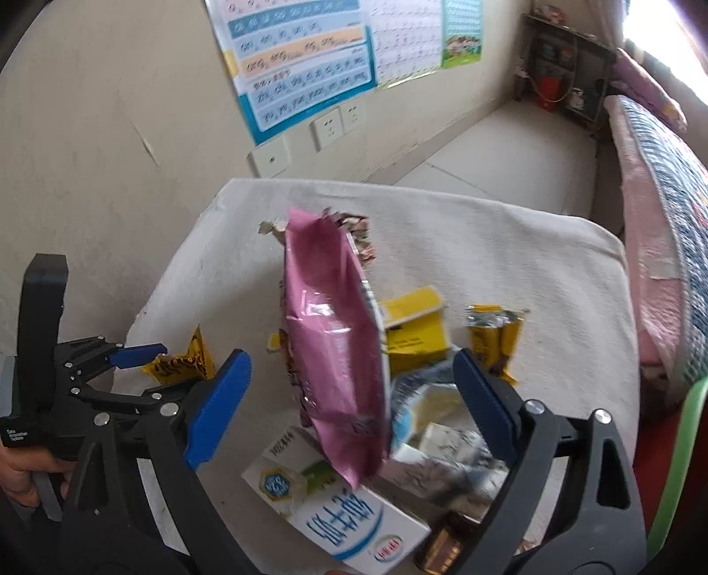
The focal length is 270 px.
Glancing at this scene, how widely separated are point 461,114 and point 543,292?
47.66 inches

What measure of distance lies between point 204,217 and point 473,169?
103.4 centimetres

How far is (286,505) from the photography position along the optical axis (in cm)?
11.5

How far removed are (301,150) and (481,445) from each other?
2.179 feet

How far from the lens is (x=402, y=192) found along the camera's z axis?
0.287 meters

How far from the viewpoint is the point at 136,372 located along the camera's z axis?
0.204 metres

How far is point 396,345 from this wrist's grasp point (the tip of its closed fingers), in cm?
4.9

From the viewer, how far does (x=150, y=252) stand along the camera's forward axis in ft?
1.478

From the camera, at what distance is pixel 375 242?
0.840 feet

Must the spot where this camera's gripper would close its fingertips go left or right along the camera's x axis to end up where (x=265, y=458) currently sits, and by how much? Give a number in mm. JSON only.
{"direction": "left", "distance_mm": 54}

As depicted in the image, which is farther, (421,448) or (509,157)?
(509,157)

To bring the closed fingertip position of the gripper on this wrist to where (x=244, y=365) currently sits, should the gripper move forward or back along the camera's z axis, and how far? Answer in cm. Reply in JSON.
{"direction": "back", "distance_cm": 2.4}

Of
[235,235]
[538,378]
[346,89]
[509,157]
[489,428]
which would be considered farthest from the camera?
[509,157]

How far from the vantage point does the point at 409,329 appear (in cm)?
17.3

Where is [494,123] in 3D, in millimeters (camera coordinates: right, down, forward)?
(793, -863, 1193)

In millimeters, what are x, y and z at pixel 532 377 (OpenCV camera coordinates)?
(143, 79, 170)

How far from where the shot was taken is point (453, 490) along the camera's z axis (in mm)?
107

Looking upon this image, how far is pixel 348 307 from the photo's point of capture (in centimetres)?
13.4

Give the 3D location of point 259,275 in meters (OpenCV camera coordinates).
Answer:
(-0.090, -0.002, 0.252)

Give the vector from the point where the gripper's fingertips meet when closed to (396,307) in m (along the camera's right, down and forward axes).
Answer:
(0.027, -0.018, 0.042)

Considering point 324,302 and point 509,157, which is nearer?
point 324,302

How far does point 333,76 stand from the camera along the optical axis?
525 mm

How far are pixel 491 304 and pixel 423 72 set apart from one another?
88.9cm

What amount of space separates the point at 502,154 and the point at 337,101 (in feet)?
2.853

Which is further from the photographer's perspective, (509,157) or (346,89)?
(509,157)

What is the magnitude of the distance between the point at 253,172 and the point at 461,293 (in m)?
0.516

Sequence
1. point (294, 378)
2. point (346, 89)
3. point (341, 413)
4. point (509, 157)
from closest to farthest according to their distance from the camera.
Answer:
point (341, 413) → point (294, 378) → point (346, 89) → point (509, 157)
